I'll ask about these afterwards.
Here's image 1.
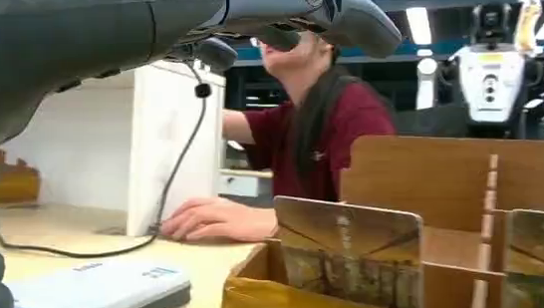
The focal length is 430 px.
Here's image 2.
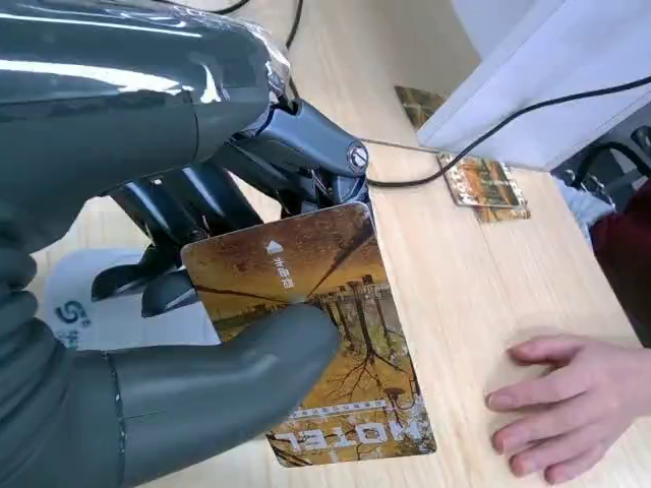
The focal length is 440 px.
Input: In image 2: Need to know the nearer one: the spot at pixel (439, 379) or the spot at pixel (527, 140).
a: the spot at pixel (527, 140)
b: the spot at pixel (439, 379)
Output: b
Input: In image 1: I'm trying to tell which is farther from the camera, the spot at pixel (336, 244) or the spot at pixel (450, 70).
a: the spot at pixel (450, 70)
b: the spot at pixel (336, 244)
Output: a
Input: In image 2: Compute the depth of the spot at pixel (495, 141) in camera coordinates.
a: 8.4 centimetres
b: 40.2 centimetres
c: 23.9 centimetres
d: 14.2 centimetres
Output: b
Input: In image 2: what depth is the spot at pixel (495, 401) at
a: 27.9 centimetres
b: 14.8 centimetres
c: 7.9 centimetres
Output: a
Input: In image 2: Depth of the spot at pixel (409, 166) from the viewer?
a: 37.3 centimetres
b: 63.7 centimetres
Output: a
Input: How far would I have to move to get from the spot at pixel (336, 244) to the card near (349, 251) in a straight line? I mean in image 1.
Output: 0.5 centimetres.
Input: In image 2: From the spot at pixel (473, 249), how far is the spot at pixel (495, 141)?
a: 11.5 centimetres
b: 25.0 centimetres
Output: a
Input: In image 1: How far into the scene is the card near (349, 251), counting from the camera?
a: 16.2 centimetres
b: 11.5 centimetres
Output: a
